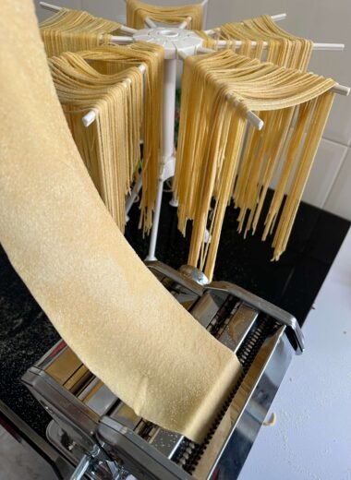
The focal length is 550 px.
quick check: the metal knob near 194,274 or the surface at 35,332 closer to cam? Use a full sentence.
Of the two, the metal knob near 194,274 and the surface at 35,332, the one nearest the camera is the metal knob near 194,274.
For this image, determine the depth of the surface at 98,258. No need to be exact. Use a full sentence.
The z-distance from the camera to the surface at 98,258 is 40cm.
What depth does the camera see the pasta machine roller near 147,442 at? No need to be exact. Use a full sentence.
The pasta machine roller near 147,442 has a depth from the camera of 41cm.
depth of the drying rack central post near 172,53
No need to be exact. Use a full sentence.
Measured from the camera, the drying rack central post near 172,53 is 57cm away.
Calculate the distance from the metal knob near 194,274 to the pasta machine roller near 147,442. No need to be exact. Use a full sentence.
The direct distance between the metal knob near 194,274 and the pasta machine roller near 147,442 works out to 17cm.
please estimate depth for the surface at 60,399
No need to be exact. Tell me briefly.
The camera depth at the surface at 60,399 is 43cm.
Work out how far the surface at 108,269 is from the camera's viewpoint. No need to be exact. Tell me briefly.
The surface at 108,269 appears at a camera distance of 40cm.
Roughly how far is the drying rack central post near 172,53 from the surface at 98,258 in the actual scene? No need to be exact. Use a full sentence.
The distance separating the drying rack central post near 172,53 and the surface at 98,258 is roughly 28cm.
